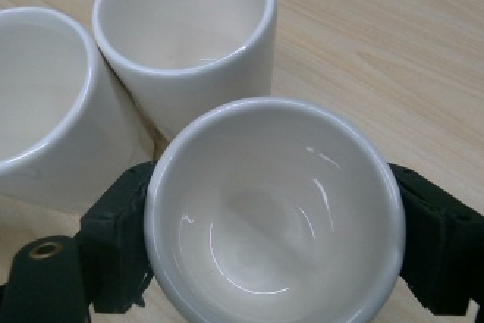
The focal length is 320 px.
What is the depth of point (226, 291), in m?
0.093
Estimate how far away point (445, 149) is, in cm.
15.3
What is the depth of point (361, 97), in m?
0.166
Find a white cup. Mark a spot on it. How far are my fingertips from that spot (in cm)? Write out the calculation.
Where the fingertips would meet: pixel (262, 178), depth ≈ 11.2 cm
White cup: pixel (184, 35), depth ≈ 14.6 cm
Ahead = object depth - fingertip depth = 14.6 - 11.2 = 3.4 cm
Right of the fingertips ≈ -3.3 cm
Down from the fingertips ≈ -6.3 cm
Straight-line distance = √(ahead² + right² + down²) = √(3.4² + (-3.3)² + (-6.3)²) = 7.9 cm
